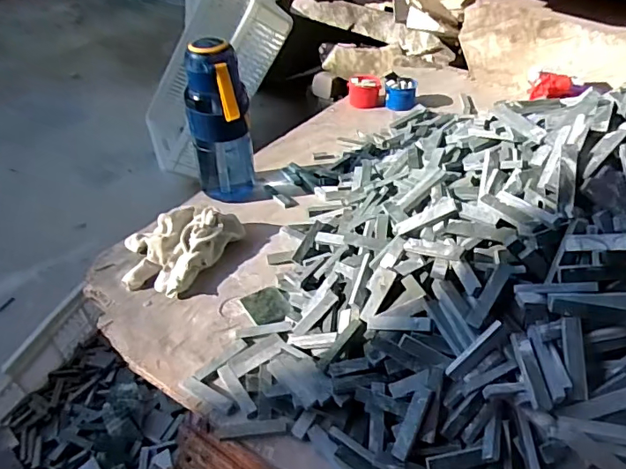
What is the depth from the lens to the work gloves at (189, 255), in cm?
61.2
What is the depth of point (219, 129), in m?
0.631
